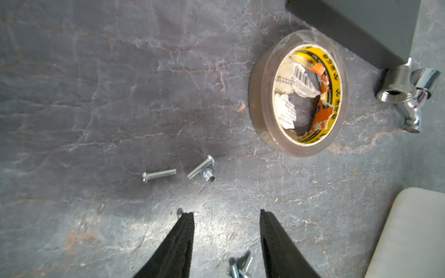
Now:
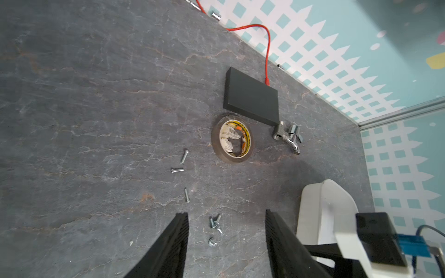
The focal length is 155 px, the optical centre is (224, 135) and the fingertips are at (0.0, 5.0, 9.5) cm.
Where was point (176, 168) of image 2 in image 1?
[155, 168]
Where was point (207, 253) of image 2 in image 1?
out of view
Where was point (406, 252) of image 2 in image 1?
out of view
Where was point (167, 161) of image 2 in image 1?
[133, 150]
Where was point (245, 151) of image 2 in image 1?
[326, 128]
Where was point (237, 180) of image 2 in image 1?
[293, 184]
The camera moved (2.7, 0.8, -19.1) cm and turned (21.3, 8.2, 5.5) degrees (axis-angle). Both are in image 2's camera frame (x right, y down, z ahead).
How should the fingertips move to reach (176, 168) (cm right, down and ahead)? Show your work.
In image 1: (155, 168)
Lens distortion: small
Without the rotation = (155, 168) rotated by (-21.3, -8.2, -5.5) degrees = (117, 254)
Parallax in y = 254 − 168 = 86 px
Pixels from centre = 254 − 135 = 119 px
Depth = (focal length × move down − pixels from centre × move ahead) ÷ parallax = (155 × 0.8 − 119 × (-19.1)) ÷ 86 = (124 − (-2272.9)) ÷ 86 = 2396.9 ÷ 86 = 27.9 cm
Right of the camera ≈ -8.6 cm
Down from the camera ≈ 5.5 cm
Offset = (right, down, depth) − fingertips = (-8.6, 5.5, 27.9) − (0.0, 5.0, 9.5) = (-8.6, 0.5, 18.4) cm
Between the fingers? no
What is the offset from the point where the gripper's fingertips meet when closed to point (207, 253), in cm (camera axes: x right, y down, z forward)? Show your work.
In image 1: out of view, so can't triangulate
Estimated depth ≈ 26.5 cm
Right of the camera ≈ -2.8 cm
Down from the camera ≈ 19.0 cm
Offset = (right, down, depth) − fingertips = (-2.8, 19.0, 26.5) − (0.0, 5.0, 9.5) = (-2.8, 14.0, 17.0) cm
Between the fingers? no
